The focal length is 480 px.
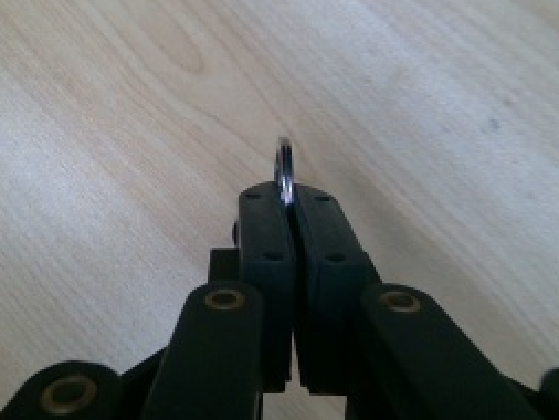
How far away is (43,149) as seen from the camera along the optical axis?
14.4 cm

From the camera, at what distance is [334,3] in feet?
0.472

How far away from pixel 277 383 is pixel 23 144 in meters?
0.113

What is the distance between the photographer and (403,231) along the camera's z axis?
0.458 ft

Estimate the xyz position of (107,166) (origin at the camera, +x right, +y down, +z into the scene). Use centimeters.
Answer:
(-5.3, -1.3, 14.3)

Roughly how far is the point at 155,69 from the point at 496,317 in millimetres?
122

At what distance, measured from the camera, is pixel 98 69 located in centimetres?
14.5

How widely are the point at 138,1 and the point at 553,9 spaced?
122 mm

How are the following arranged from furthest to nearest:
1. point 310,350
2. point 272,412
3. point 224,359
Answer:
point 272,412 → point 310,350 → point 224,359

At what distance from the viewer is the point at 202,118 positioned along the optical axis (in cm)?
14.3

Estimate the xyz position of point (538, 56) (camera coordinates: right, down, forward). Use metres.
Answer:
(0.073, -0.044, 0.141)

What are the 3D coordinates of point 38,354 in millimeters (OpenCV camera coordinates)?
(-73, 44, 140)

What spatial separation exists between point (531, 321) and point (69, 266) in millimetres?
134

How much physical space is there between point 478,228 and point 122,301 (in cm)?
10.5

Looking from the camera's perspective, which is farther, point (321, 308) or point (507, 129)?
point (507, 129)

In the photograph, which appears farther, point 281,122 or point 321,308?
point 281,122

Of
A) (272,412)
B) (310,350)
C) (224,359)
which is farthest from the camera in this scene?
(272,412)

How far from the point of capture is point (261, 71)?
0.143 m

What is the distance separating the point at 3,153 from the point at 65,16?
0.047 meters

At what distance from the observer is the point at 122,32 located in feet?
0.476

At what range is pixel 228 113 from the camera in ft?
0.468

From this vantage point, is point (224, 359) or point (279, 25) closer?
point (224, 359)

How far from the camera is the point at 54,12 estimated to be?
5.75 inches
